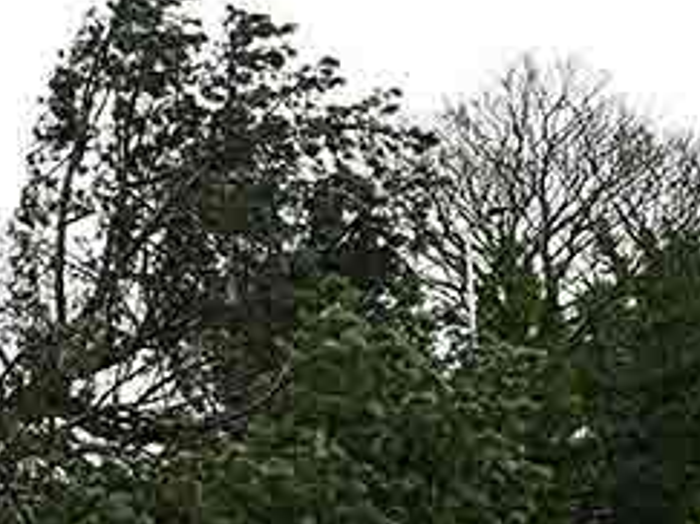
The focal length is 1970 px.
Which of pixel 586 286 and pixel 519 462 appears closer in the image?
pixel 519 462

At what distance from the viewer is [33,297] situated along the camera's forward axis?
66.2 ft

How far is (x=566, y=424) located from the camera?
47935 mm

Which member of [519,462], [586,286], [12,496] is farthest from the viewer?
[586,286]

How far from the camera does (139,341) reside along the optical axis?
20498 mm

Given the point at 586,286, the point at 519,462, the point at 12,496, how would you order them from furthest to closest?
1. the point at 586,286
2. the point at 519,462
3. the point at 12,496

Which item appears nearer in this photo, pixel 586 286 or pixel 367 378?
pixel 367 378

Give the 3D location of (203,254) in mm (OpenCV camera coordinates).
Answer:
(-1636, -80, 21921)

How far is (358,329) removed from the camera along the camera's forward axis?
17.9 metres

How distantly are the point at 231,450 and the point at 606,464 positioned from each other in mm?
34433

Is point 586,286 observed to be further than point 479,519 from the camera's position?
Yes

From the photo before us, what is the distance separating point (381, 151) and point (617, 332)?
2600 centimetres

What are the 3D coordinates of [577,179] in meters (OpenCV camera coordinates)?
(5.59, -2.01, 49.32)

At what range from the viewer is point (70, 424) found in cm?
1729

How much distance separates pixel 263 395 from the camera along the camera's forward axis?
60.4ft

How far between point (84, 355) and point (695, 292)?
33530mm

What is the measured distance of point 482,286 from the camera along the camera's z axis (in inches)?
1871

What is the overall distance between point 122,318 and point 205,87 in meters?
3.13

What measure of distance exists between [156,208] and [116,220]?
473 mm

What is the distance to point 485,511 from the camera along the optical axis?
61.2 ft

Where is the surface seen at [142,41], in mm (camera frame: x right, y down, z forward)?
(-2383, -2525, 22693)

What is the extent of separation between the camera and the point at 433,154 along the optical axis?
154 ft

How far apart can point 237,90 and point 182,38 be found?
873 millimetres
